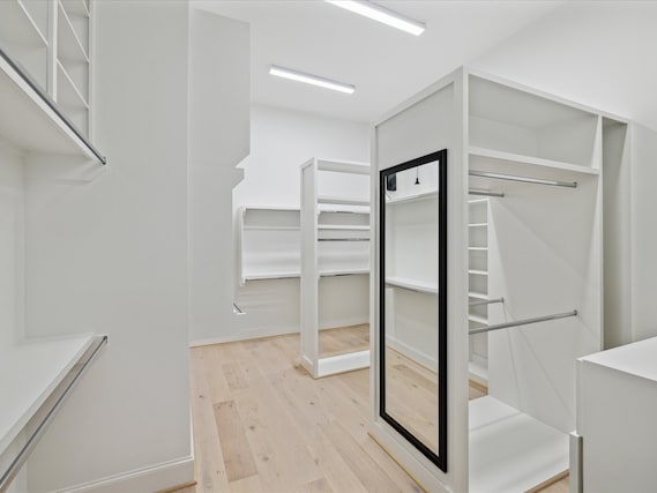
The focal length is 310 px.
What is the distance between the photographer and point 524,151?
2.10 metres

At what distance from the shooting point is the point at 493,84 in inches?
57.3

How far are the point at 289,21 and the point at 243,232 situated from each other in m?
2.13

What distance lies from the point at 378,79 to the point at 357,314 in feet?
9.80

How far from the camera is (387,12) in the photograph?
7.69ft

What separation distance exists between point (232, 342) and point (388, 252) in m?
2.56

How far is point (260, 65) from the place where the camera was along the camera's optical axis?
10.1ft

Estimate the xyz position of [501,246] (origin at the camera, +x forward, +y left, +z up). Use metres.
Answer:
(2.28, -1.23, 0.00)

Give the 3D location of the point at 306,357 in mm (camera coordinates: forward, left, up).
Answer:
(2958, 217, -1059)

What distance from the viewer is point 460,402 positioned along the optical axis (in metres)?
1.35

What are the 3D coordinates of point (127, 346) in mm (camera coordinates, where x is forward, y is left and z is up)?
(1371, 918, -458)

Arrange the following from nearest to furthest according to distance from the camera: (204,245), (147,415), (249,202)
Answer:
(204,245)
(147,415)
(249,202)

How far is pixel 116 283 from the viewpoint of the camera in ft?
4.42

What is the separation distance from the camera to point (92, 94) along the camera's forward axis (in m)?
1.29

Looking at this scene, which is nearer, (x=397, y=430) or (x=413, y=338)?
(x=397, y=430)

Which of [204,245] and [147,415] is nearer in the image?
[204,245]

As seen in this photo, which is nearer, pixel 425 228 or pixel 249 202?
pixel 425 228

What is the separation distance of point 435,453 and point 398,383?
90 centimetres

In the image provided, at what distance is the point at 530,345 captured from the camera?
213 cm

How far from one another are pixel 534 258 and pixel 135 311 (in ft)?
7.69

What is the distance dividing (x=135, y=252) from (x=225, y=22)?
1088 millimetres

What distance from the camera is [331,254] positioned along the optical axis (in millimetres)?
4273

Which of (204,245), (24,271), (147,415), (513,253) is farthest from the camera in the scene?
(513,253)
